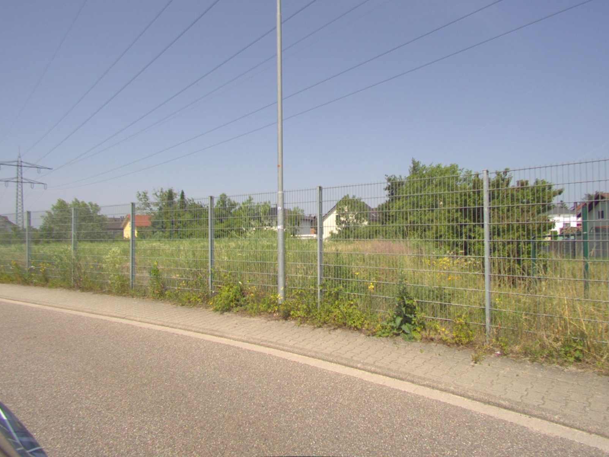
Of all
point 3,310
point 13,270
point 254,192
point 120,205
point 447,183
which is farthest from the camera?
point 447,183

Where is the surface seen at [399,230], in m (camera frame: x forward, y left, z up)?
(29.28, -7.37, -0.15)

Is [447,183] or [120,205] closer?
[120,205]

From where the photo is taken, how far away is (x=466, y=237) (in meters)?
12.4

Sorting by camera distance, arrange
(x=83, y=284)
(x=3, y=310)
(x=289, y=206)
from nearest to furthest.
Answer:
(x=289, y=206), (x=3, y=310), (x=83, y=284)

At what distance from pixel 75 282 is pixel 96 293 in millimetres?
1020

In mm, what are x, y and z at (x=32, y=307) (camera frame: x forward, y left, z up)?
(7667, 5480, -1555)

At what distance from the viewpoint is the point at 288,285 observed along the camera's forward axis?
28.3 feet

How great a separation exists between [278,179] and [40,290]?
751cm

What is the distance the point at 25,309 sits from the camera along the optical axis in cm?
749

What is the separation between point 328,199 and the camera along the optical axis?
19.6ft

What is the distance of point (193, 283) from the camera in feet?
29.3

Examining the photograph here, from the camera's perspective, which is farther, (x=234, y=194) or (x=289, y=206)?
(x=234, y=194)

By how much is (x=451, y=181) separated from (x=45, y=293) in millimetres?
26125

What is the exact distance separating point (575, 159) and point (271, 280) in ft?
18.0

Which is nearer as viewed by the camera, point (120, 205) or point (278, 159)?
point (278, 159)

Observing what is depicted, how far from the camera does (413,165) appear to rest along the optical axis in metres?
47.0

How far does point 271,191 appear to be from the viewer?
656 cm

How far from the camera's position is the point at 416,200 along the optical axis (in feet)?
92.7

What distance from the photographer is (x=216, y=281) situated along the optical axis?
24.8 ft

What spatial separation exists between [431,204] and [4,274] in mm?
24221

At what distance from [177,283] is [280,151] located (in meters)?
3.76

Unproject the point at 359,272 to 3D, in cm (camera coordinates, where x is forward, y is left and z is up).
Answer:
(589, -86, -66)
